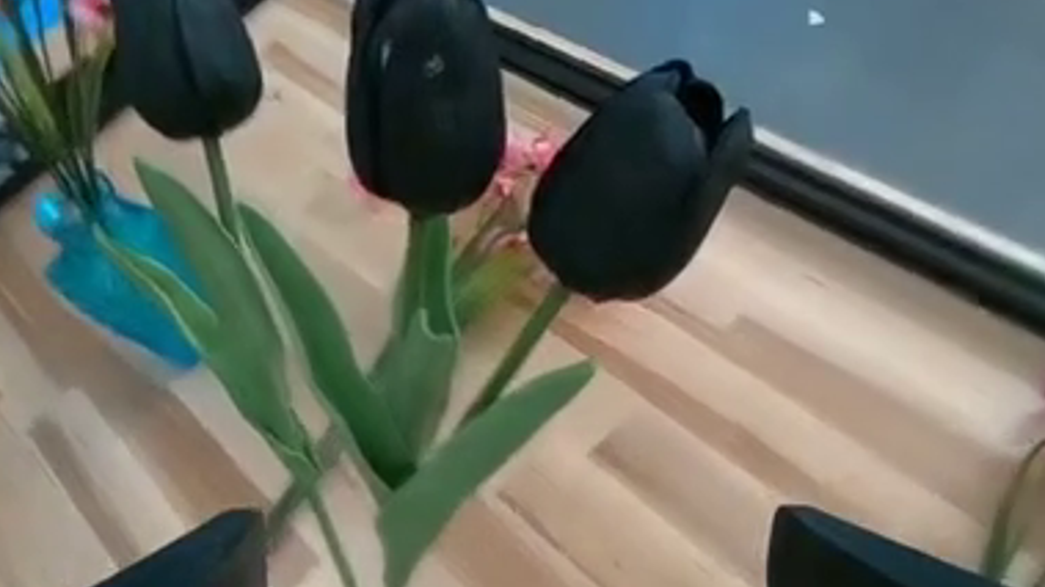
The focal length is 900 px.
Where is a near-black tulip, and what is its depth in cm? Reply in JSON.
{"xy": [186, 50], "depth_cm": 21.7}
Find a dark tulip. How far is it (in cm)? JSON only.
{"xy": [643, 172], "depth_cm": 15.9}
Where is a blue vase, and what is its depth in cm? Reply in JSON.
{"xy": [86, 279], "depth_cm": 50.3}
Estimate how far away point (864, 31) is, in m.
1.78
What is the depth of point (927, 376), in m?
0.44
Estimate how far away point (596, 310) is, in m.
0.51
